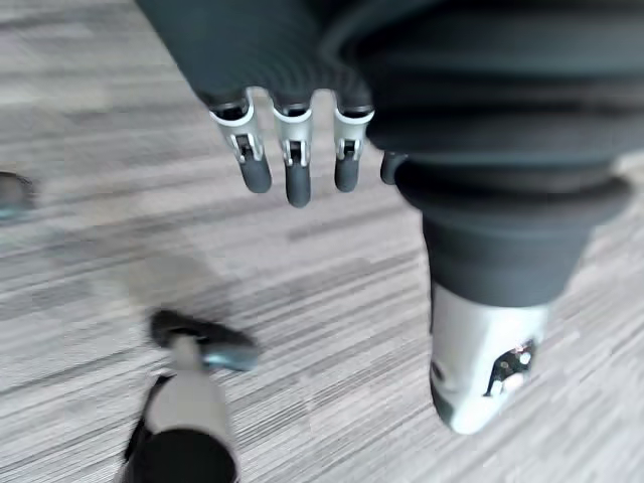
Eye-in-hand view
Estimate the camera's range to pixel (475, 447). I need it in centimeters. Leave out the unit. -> 87.6
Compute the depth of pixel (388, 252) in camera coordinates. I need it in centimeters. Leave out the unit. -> 72.6
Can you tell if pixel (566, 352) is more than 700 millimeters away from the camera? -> yes
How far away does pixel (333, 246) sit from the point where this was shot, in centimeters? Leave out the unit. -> 66.4
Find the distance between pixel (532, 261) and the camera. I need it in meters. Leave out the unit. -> 0.065
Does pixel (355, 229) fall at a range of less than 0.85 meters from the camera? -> yes
